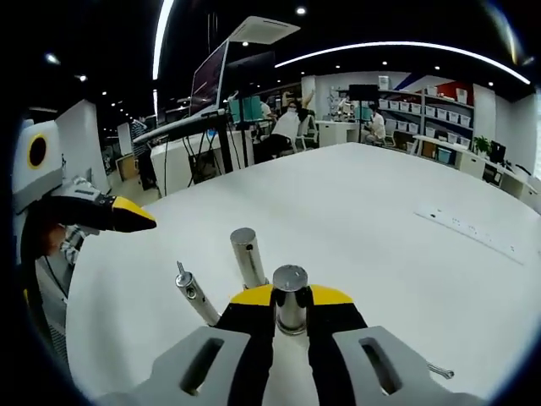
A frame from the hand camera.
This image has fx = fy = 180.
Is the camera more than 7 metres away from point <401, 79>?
No
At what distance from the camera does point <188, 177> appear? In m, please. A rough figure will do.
Approximately 1.60 metres.
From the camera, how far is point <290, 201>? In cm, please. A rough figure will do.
About 31 centimetres.
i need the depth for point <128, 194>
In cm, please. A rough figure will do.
Point <128, 194> sits about 257 centimetres away.
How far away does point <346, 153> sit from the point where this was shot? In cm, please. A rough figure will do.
It's about 63 centimetres away.
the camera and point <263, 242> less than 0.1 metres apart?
No
